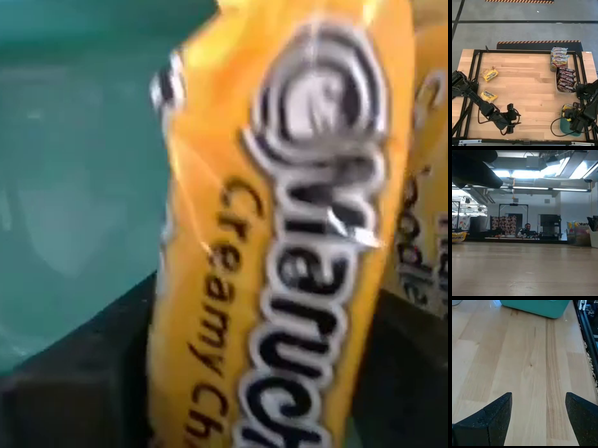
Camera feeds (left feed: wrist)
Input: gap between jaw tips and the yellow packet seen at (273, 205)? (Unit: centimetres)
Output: 5.5 cm
